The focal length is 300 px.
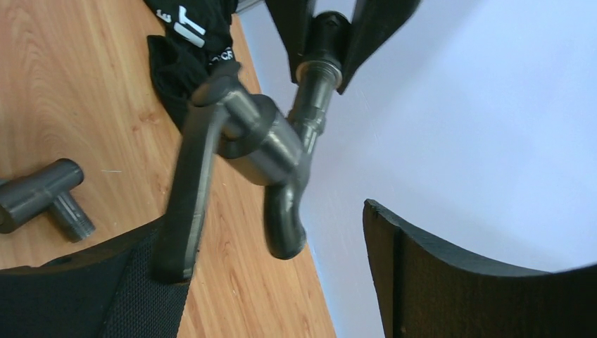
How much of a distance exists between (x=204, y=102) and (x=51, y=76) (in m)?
0.275

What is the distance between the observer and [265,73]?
785 millimetres

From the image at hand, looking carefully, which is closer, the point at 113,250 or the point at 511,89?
the point at 113,250

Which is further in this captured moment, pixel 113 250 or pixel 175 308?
pixel 175 308

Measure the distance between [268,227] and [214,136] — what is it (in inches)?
2.30

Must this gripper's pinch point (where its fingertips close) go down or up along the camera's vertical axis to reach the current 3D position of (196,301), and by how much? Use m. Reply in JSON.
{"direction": "down", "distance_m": 0.139}

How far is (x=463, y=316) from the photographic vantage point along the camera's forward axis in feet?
0.203

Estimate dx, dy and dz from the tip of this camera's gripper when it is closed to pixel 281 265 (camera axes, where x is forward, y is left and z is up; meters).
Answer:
(0.442, 0.021, -0.173)

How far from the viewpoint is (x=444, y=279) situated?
0.227ft

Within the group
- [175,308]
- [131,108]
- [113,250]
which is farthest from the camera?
[131,108]

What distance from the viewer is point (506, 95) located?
63.5 centimetres

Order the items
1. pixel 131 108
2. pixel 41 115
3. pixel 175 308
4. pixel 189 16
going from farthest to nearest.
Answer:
pixel 189 16, pixel 131 108, pixel 41 115, pixel 175 308

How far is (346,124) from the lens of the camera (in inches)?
28.89

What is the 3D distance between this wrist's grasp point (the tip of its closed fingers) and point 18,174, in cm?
22.0

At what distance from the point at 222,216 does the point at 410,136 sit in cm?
46.6

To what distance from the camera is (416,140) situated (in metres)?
0.691

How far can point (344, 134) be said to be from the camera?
736mm

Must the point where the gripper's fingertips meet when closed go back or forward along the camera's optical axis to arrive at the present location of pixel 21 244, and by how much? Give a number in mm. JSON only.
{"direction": "forward", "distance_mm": 68}

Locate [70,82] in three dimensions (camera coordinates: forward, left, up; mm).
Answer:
(290, 218, 82)

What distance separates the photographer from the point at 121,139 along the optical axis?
0.327m

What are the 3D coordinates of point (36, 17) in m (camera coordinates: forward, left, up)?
(0.278, 0.240, 0.138)

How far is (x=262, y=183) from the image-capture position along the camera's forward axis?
12.5cm

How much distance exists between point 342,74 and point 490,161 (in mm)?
619

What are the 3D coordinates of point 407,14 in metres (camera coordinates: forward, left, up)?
(0.133, -0.049, 0.068)

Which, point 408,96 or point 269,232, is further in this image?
point 408,96

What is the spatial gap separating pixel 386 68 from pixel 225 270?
558 millimetres
